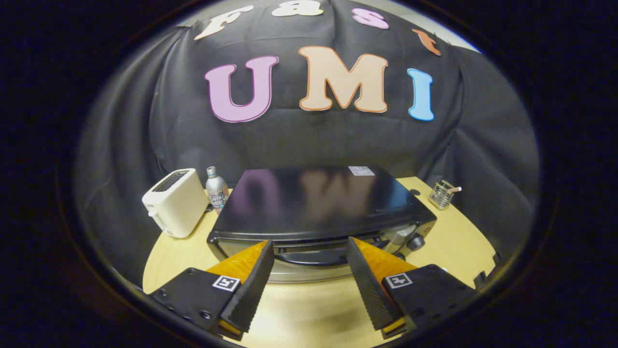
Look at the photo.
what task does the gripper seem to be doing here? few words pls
Reaching for the oven door handle
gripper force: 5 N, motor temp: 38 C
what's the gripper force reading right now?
The gripper force reads 5 N.
what is the distance from camera to point (397, 171) minus the distance to point (250, 186)
(Unit: centimetres) Number only.
44.5
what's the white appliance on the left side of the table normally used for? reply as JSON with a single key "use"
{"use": "toasting bread"}
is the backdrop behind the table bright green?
No, the backdrop is black.
